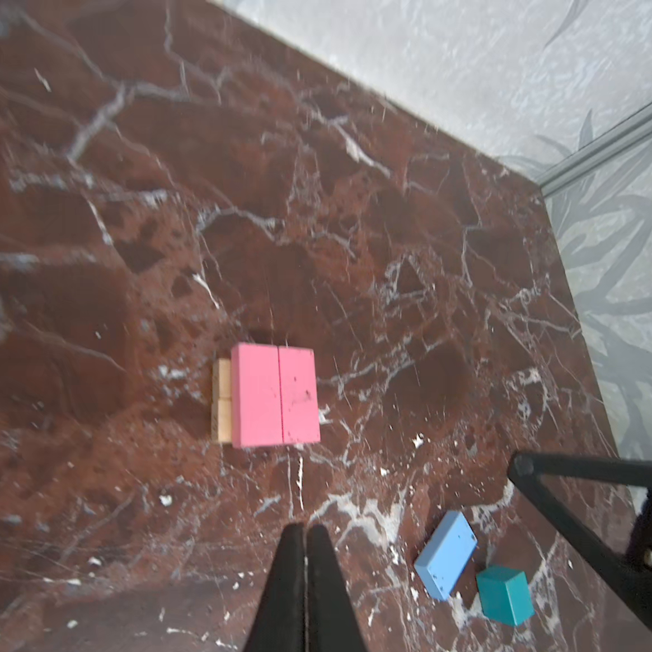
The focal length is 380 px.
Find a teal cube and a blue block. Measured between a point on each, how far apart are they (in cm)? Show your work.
Teal cube: at (501, 584), depth: about 31.2 cm
Blue block: at (445, 556), depth: about 30.2 cm
Offset in the image plane: about 5.7 cm
Depth offset = 31.2 - 30.2 = 1.0 cm
Distance = sqrt(offset in the image plane^2 + depth offset^2) = sqrt(5.7^2 + 1.0^2) = 5.8 cm
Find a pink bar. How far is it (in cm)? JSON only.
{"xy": [296, 360], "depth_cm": 26.3}
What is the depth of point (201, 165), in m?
0.303
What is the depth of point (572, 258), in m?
0.668
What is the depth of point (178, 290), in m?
0.263
